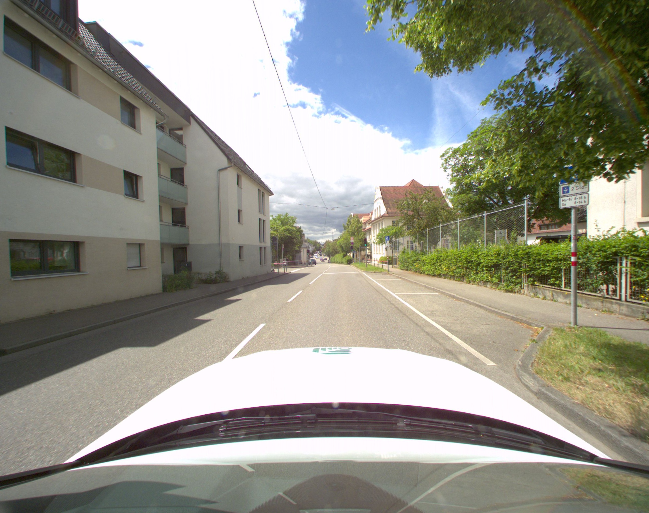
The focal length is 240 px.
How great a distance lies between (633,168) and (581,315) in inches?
165

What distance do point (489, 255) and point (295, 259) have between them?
71.5 meters

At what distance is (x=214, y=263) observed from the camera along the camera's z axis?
17.3m

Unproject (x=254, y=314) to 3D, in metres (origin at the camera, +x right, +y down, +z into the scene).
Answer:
(-2.06, 1.63, 6.72)

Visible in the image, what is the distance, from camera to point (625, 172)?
2.54 metres

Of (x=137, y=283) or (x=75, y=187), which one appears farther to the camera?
(x=137, y=283)

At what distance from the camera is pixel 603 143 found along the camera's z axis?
2.43 metres

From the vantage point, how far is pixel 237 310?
292 inches

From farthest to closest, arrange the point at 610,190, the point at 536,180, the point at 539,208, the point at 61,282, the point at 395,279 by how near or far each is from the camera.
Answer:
the point at 539,208 > the point at 395,279 > the point at 610,190 > the point at 61,282 > the point at 536,180

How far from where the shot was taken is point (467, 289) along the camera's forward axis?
982cm

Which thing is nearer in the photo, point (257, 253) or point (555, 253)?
point (555, 253)

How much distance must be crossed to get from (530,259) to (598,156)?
7.08 meters

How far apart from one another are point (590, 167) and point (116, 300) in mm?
12732

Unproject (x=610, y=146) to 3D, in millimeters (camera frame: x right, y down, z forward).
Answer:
(2499, -952, 2159)

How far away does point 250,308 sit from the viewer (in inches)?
304

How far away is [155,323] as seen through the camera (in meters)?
6.30

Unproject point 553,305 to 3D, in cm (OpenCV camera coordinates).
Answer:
(599, 134, 649)

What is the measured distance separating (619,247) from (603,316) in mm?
1566

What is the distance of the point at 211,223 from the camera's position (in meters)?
16.8

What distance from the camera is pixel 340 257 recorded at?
192 ft

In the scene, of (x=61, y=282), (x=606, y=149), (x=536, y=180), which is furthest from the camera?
(x=61, y=282)

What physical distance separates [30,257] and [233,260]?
10233 millimetres

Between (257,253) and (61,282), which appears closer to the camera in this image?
(61,282)
